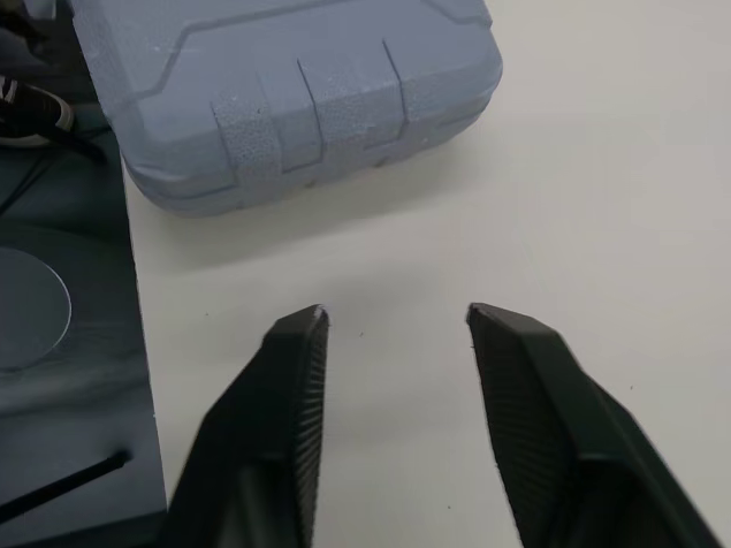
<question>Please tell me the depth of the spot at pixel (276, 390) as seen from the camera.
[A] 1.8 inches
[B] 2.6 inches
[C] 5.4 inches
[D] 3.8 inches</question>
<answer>B</answer>
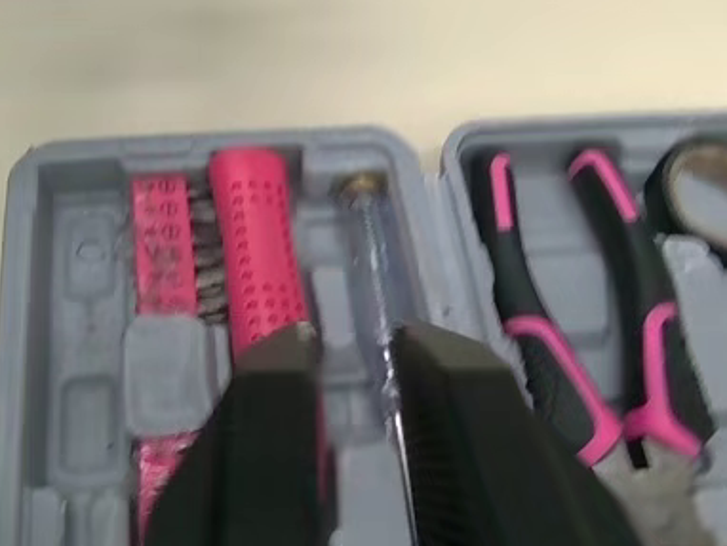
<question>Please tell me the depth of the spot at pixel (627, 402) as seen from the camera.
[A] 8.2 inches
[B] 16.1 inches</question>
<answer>A</answer>
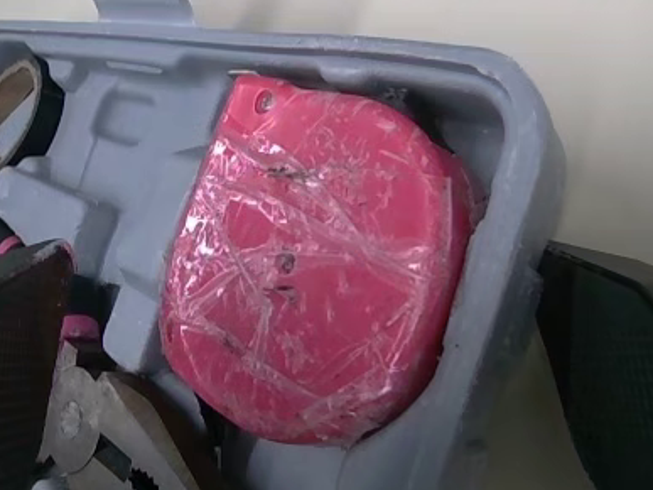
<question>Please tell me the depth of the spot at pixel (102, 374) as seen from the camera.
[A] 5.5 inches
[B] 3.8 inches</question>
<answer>A</answer>
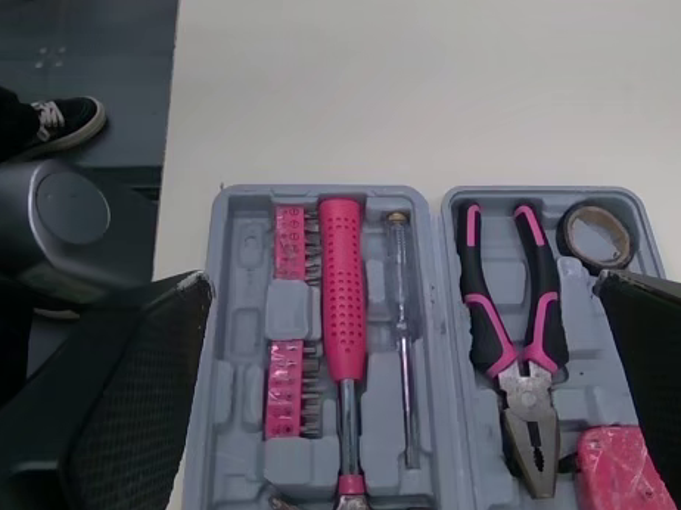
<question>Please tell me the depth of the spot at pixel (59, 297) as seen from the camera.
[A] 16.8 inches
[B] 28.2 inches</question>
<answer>A</answer>
